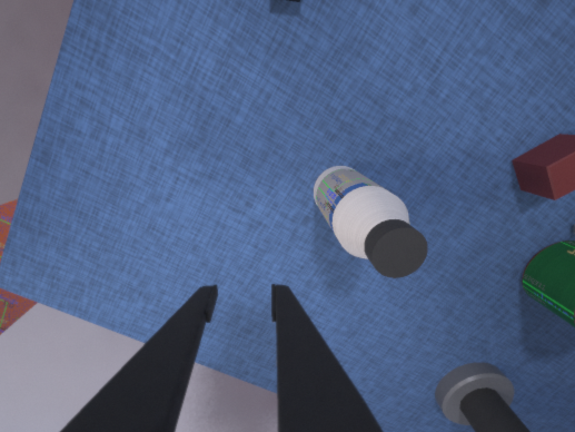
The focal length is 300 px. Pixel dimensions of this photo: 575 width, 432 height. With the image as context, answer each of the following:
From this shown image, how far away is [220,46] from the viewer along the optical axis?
238 mm

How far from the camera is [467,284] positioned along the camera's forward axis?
334mm

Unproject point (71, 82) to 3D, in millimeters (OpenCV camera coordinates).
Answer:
(-174, -107, 236)

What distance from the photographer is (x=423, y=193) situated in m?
0.294

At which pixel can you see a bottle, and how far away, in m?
(369, 222), 0.175 m

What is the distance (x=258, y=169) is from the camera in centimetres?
27.2

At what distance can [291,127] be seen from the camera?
26.3 centimetres

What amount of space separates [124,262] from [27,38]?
27.6cm

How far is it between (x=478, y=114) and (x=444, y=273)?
160 mm

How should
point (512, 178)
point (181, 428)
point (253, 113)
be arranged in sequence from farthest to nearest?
point (181, 428) > point (512, 178) > point (253, 113)

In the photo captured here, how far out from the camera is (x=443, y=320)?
348 mm

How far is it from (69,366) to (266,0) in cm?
49.3

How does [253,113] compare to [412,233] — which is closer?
[412,233]

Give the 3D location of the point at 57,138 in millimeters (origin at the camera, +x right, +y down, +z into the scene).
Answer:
(-198, -66, 248)

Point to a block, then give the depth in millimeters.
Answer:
(561,165), 255 millimeters

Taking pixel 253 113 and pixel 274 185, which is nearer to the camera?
pixel 253 113

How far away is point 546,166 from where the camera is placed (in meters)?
0.256

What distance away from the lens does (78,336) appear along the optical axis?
42.9cm

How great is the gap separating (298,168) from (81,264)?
0.237m
